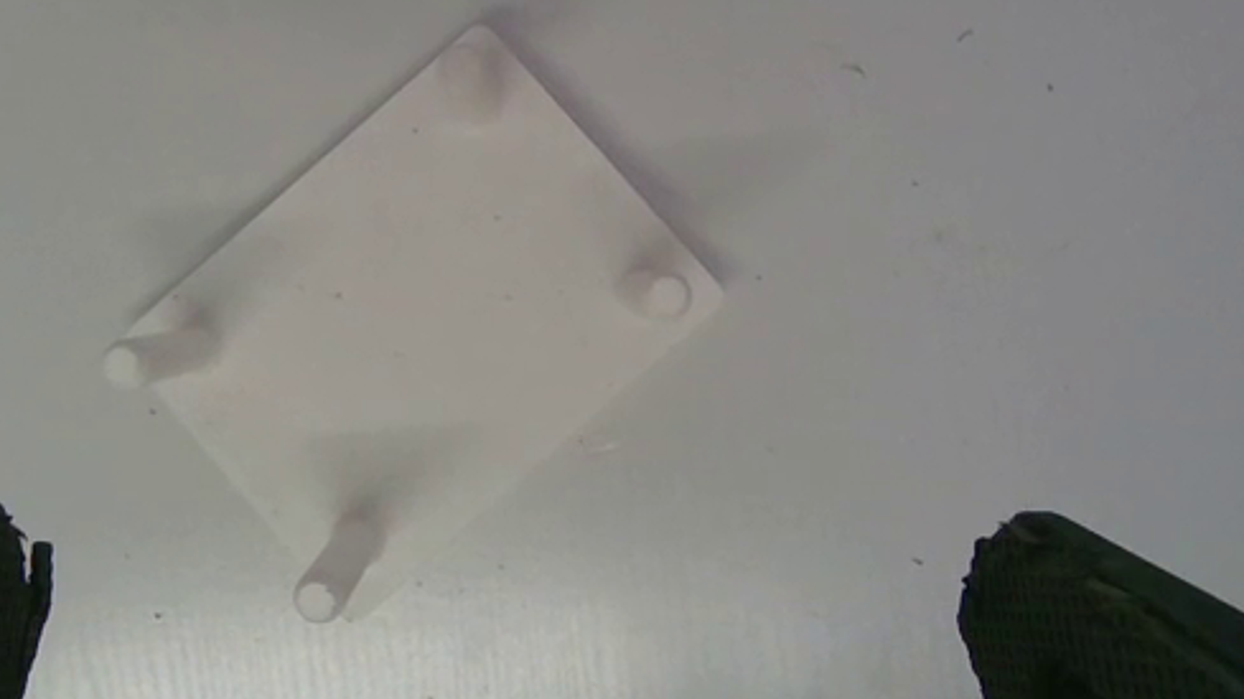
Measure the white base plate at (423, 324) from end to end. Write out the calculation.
Real size ≈ 15.7 cm
Endpoints: (234, 482), (604, 160)
Size in the image = √((604 − 234)² + (482 − 160)²) = 490 px
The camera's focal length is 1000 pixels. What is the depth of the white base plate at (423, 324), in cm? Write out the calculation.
Distance = focal length × real size / size in the image = 1000 × 15.7 / 490 = 32.0 cm
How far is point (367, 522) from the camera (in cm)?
31.7
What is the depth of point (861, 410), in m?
0.320
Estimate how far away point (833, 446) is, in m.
0.320
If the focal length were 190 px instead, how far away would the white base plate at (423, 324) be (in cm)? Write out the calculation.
Distance = focal length × real size / size in the image = 190 × 15.7 / 490 = 6.1 cm
